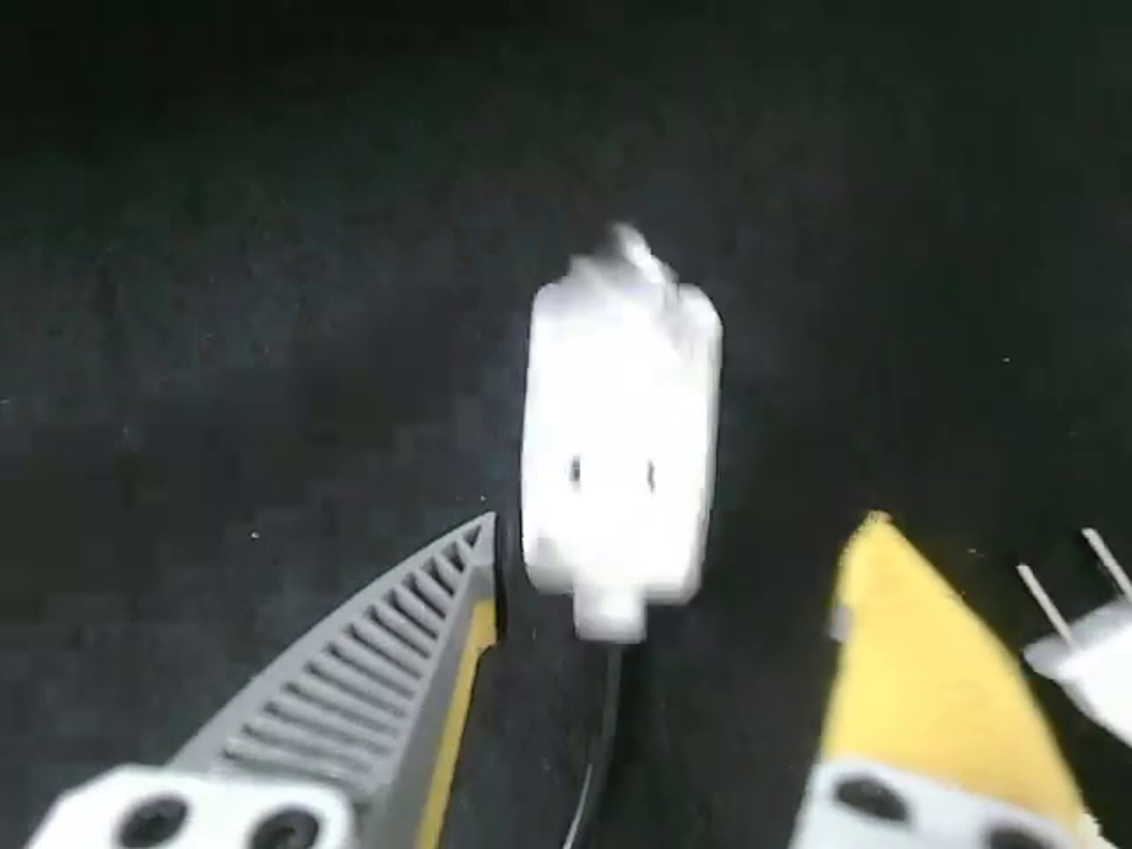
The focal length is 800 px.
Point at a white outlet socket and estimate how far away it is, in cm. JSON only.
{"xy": [621, 434], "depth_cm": 12.4}
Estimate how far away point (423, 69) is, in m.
0.15
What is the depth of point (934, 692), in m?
0.08
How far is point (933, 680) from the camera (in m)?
0.08
